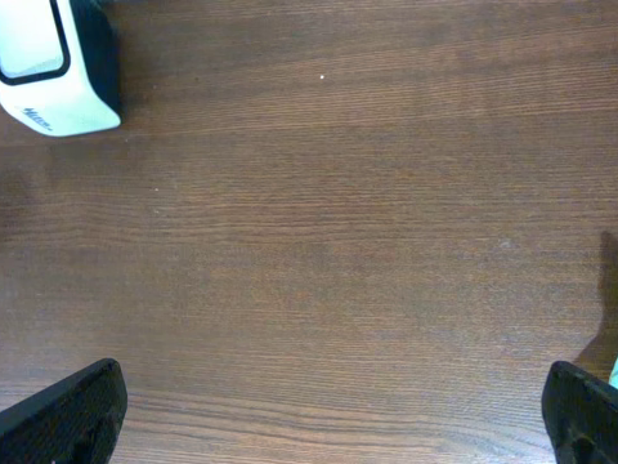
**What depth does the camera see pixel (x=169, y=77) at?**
41.7 cm

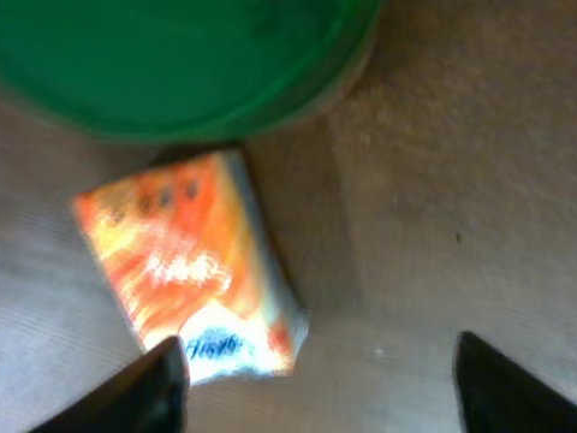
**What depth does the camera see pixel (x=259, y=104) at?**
13.3 cm

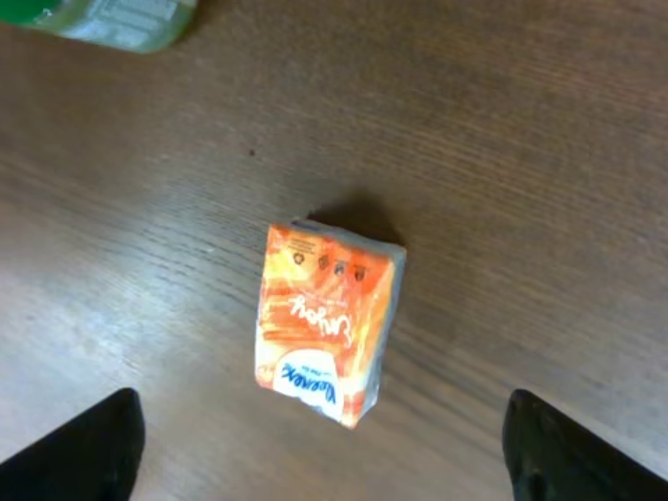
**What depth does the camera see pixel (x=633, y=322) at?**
15.7 cm

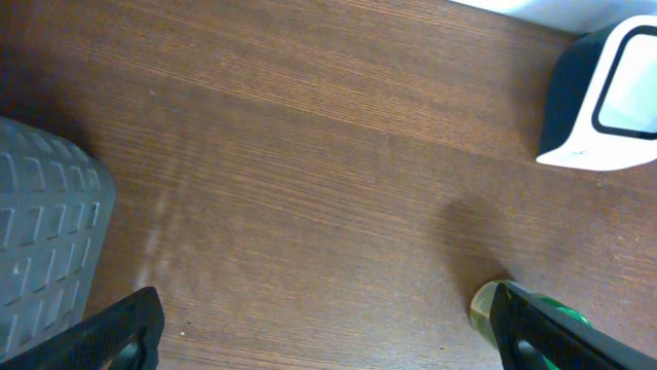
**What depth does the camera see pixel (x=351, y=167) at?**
33.9 cm

